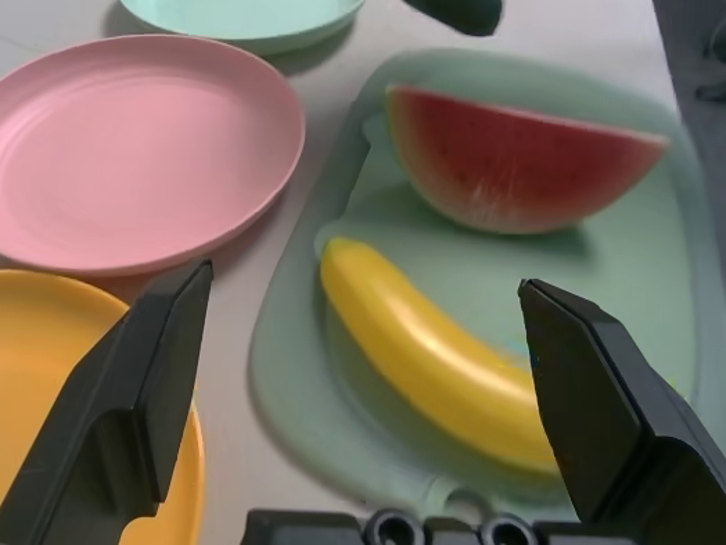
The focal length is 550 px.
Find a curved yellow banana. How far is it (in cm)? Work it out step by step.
Pixel: (455, 380)
Edges: (408, 400), (464, 330)
Apparent span = √((464 - 408)² + (400 - 330)²) = 90 px
Real span ≈ 3.7 cm
Depth = focal length · real span / apparent span = 550 · 3.7 / 90 = 22.6 cm
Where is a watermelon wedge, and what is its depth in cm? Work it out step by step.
Pixel: (505, 169)
Edges: (397, 148), (624, 193)
Apparent span = √((624 - 397)² + (193 - 148)²) = 231 px
Real span ≈ 11.1 cm
Depth = focal length · real span / apparent span = 550 · 11.1 / 231 = 26.4 cm
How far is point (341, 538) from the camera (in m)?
0.059
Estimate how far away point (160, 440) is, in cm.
8.8
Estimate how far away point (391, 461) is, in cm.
21.8
